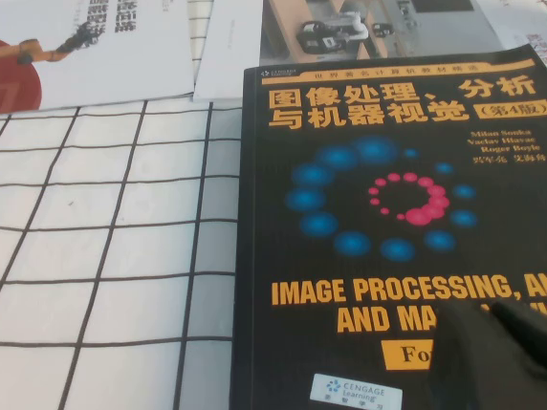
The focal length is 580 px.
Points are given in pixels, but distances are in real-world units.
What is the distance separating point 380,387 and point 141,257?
0.514 ft

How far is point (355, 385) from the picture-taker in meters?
0.219

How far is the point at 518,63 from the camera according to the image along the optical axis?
37.0 cm

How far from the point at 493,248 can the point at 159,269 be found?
0.168 m

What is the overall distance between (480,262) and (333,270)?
0.209 ft

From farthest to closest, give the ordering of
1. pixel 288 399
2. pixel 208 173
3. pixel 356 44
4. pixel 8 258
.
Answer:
pixel 356 44
pixel 208 173
pixel 8 258
pixel 288 399

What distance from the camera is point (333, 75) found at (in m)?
0.376

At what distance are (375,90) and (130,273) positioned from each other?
0.600 feet

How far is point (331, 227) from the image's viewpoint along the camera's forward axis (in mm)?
277

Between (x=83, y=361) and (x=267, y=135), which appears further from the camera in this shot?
(x=267, y=135)

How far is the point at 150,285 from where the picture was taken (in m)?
0.303

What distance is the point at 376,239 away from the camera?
10.63 inches

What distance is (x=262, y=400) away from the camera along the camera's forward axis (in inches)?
8.54

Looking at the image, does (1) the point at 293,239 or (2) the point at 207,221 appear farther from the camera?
(2) the point at 207,221

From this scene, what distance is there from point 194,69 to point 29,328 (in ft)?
0.828

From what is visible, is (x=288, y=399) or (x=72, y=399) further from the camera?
(x=72, y=399)

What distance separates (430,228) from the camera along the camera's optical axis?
273mm

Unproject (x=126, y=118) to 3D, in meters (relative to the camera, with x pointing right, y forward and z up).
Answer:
(-0.105, 0.416, 0.062)

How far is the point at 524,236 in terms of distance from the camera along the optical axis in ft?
0.872

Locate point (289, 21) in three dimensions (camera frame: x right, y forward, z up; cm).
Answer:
(1.4, 52.0, 16.2)

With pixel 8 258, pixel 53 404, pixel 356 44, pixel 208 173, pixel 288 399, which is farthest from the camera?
pixel 356 44

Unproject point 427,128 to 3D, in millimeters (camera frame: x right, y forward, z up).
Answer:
(86, 329, 43)

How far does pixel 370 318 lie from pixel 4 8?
49.9 cm
